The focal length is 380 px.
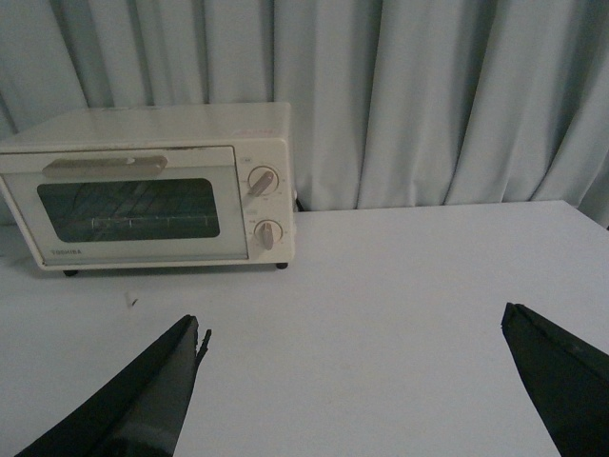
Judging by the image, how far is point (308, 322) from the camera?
0.448 metres

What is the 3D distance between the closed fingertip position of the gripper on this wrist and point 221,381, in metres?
0.321

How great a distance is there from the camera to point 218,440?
328 mm

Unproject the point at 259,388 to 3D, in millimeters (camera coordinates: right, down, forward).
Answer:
(-45, 154, 372)

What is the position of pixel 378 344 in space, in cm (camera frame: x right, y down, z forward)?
(8.1, 12.3, 41.8)

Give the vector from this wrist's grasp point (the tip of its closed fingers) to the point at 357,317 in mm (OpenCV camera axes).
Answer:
(55, 79, 355)

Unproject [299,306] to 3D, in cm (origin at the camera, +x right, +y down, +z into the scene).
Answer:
(-0.7, 9.1, 47.3)

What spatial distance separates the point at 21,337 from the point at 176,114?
333 millimetres

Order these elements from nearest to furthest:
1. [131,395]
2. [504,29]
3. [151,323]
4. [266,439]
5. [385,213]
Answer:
[131,395] < [266,439] < [151,323] < [504,29] < [385,213]

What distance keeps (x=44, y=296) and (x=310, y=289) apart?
356mm

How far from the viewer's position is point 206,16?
0.482 meters

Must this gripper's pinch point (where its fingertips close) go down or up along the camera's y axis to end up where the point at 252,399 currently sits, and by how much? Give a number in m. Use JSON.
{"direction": "down", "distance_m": 0.137}

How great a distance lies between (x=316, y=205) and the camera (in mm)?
668

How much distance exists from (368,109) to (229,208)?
28.4 cm

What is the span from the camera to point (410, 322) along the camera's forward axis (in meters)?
0.446

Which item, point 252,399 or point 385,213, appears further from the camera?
point 385,213

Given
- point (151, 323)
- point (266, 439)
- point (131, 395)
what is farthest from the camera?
point (151, 323)

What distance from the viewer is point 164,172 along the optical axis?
43.2cm

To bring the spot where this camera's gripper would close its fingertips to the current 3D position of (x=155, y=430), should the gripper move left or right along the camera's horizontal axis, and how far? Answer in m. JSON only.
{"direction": "left", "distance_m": 0.038}

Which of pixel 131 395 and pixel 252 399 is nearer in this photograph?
pixel 131 395

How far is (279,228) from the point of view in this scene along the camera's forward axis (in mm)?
474

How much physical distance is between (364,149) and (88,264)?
17.42 inches

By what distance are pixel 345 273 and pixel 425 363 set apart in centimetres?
17.3

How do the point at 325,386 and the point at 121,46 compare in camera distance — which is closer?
the point at 325,386

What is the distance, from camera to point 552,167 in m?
0.658

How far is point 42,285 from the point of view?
52.2 centimetres

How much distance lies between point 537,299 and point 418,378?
21.8 centimetres
